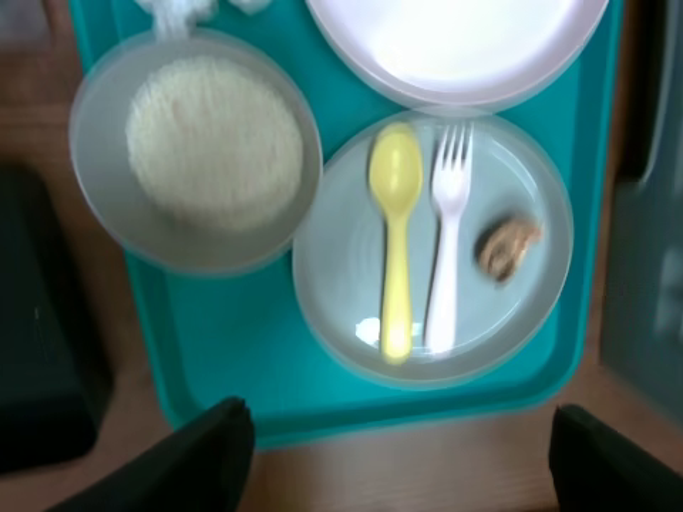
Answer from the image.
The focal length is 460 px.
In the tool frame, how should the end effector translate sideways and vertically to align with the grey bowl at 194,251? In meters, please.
left: 0.117 meters and down: 0.039 meters
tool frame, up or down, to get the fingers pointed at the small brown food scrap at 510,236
down
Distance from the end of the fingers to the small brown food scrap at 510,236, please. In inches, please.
approx. 8.9 inches
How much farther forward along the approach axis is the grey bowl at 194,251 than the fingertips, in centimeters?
approx. 16.5 centimeters
